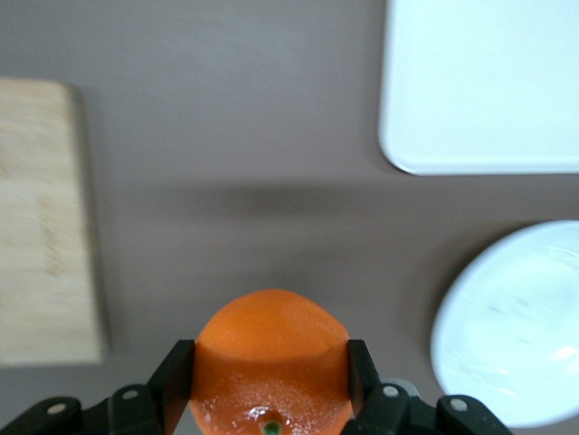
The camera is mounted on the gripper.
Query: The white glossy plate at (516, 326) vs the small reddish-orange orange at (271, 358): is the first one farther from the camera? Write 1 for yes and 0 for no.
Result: 1
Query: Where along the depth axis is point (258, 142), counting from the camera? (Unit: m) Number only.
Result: 0.296
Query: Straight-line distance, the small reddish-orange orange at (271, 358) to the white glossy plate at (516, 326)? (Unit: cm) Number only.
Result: 33.7
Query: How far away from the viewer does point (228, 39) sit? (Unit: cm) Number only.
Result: 27.3
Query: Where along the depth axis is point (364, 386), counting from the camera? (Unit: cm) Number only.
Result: 11.8
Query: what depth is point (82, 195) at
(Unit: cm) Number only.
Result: 28.3
